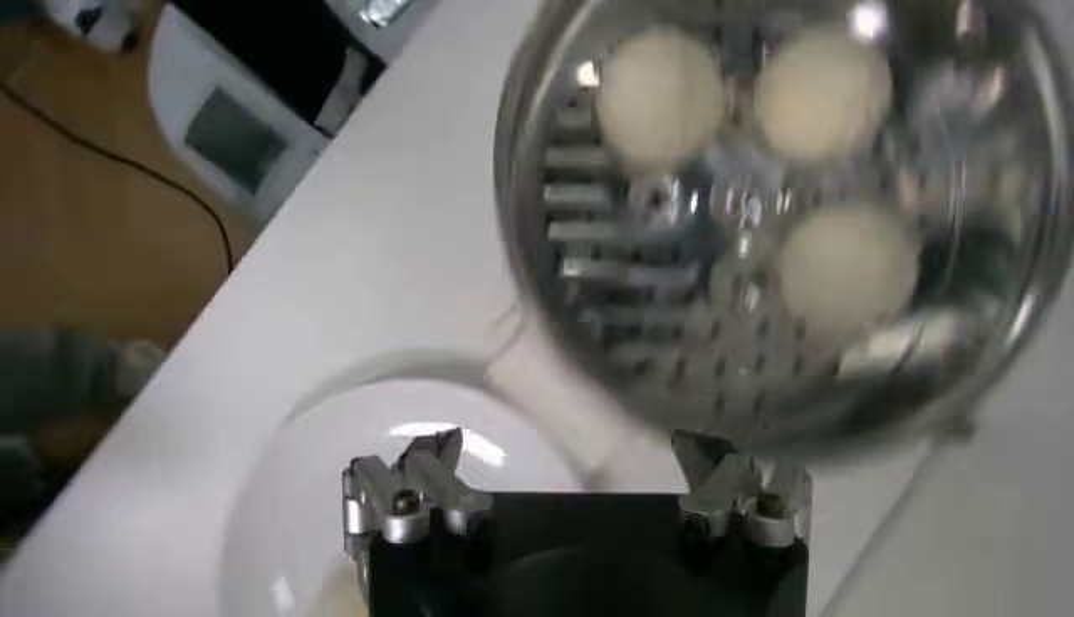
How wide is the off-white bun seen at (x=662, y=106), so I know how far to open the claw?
75 millimetres
